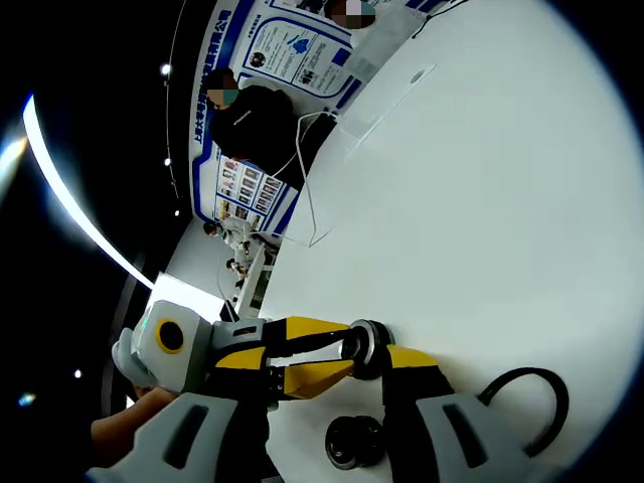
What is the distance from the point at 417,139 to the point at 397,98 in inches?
7.94

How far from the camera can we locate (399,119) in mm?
271

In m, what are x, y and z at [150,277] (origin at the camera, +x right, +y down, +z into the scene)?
(-3.317, 0.525, 2.994)

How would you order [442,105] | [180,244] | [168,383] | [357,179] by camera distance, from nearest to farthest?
[168,383], [442,105], [357,179], [180,244]

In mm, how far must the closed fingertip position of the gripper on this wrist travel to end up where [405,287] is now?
65

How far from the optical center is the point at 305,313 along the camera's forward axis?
0.297 m

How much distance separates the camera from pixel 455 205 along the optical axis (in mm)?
125

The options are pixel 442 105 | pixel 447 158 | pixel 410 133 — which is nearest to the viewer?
pixel 447 158

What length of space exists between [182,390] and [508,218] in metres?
0.223

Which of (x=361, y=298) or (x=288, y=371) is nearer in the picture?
(x=288, y=371)

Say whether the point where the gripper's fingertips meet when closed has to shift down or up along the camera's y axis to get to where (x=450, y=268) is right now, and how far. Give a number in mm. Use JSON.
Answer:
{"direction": "up", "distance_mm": 51}

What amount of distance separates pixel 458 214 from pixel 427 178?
0.060 metres

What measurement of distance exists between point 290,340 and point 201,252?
14.041ft

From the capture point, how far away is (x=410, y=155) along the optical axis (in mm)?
206

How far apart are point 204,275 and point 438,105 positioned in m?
4.206

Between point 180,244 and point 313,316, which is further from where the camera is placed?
point 180,244

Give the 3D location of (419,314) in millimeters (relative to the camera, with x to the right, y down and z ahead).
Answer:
(58, 41, 120)

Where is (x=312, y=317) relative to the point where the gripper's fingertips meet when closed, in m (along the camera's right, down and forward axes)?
(-0.022, 0.027, 0.143)

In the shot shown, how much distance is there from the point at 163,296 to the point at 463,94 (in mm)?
4452

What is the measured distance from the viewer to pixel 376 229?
214 mm

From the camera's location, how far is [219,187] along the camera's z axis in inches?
121.04

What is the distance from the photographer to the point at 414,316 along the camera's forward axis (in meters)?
0.123

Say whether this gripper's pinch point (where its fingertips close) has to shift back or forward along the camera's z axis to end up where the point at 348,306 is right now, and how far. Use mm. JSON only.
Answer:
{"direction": "forward", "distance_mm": 76}

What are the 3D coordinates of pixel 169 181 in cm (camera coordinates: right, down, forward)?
(-263.9, -114.3, 275.2)

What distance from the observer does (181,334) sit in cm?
12.0

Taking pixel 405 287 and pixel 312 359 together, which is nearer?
pixel 405 287

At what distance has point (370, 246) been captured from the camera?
0.212 m
